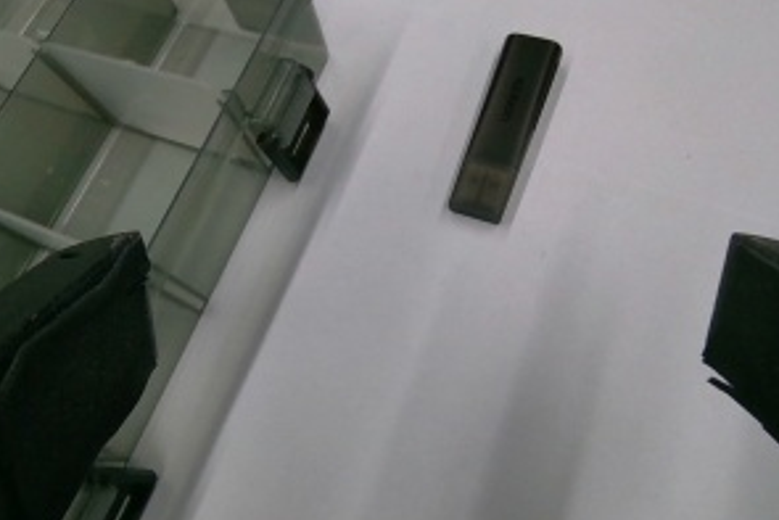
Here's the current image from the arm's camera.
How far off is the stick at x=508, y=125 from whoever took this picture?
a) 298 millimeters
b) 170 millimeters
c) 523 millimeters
b) 170 millimeters
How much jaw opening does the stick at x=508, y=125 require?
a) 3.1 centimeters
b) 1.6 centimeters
b) 1.6 centimeters
